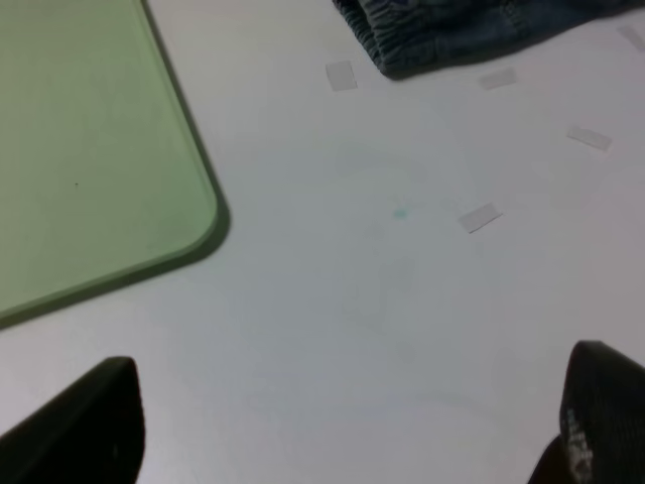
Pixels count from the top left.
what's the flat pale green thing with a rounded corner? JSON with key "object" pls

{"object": "a tray or lid-like panel"}

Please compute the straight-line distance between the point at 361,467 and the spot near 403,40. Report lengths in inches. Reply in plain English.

It comes to 11.7 inches.

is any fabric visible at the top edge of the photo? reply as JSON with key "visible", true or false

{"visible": true}

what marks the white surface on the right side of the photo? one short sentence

It has several small grey tape-like patches scattered on it.

